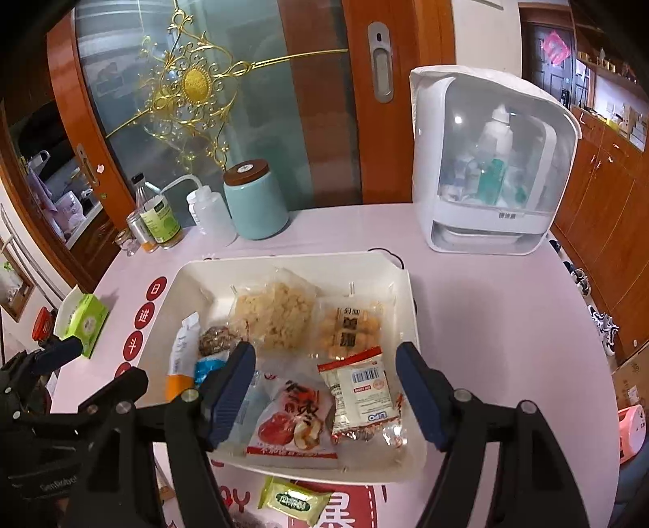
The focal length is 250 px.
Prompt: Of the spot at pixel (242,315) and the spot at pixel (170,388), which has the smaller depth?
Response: The spot at pixel (170,388)

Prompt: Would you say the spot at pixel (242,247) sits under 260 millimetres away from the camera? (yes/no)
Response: No

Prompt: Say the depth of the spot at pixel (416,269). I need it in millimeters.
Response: 377 millimetres

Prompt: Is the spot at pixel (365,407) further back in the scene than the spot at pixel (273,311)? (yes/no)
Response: No

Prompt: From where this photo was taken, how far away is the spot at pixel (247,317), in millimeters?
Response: 319 millimetres

